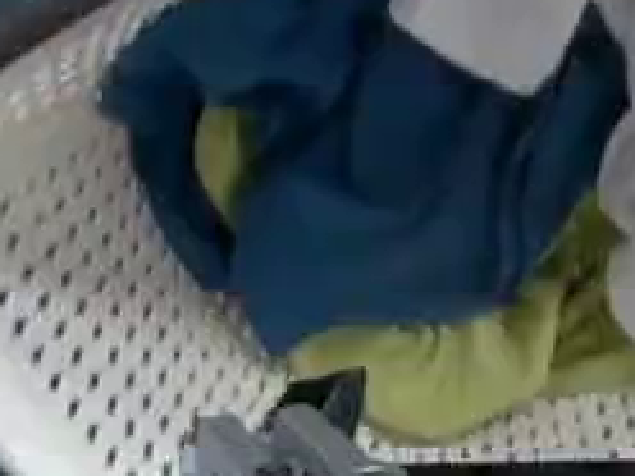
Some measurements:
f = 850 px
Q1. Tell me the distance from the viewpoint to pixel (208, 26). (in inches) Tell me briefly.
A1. 12.3 in, roughly.

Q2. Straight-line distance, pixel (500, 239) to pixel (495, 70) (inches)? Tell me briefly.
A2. Around 3.0 in, point to point.

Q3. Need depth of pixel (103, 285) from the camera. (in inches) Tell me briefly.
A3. Somewhere near 13.7 in.

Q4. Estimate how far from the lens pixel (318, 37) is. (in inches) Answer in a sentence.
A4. Its depth is about 12.4 in.

